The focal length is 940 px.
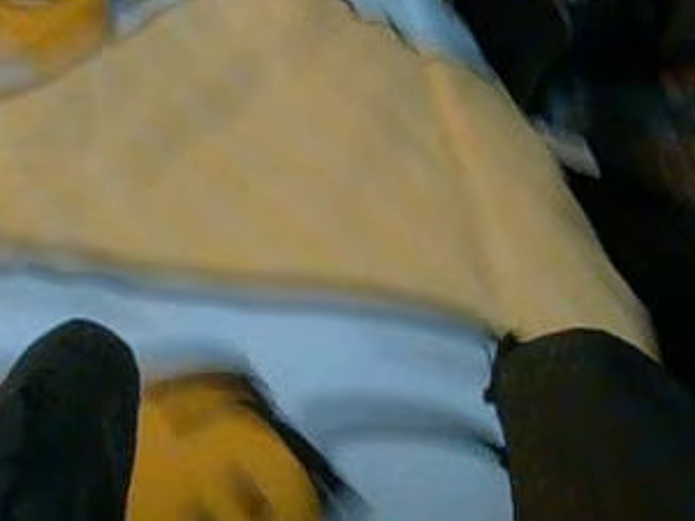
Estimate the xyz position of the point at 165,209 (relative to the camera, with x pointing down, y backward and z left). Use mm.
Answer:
(-18, -336, 67)

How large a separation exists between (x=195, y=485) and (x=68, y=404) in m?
0.193

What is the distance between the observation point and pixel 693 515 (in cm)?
6.9

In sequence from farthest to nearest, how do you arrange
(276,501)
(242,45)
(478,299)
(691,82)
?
(691,82)
(242,45)
(478,299)
(276,501)

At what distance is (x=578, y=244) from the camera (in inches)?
14.30

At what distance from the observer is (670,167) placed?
3.223ft

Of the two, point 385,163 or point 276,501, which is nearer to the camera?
point 276,501

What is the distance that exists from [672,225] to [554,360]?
906 mm

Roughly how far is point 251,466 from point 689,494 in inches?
8.45

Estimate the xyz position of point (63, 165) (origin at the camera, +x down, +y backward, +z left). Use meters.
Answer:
(-0.036, -0.347, 0.108)

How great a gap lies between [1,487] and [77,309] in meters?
0.238

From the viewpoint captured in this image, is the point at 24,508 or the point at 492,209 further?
the point at 492,209

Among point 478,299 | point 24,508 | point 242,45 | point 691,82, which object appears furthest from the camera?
point 691,82

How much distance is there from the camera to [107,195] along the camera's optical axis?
338 millimetres

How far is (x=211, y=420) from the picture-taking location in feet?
0.915

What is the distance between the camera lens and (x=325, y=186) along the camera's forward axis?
0.355 m

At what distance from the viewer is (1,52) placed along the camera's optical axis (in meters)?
0.396

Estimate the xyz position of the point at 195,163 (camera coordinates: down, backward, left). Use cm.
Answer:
(-3.7, -35.7, 5.9)

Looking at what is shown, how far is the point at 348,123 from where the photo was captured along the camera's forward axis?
15.24 inches

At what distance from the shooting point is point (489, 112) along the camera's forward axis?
0.420 meters

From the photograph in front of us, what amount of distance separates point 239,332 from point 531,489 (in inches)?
8.34

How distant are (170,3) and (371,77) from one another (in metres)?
0.105
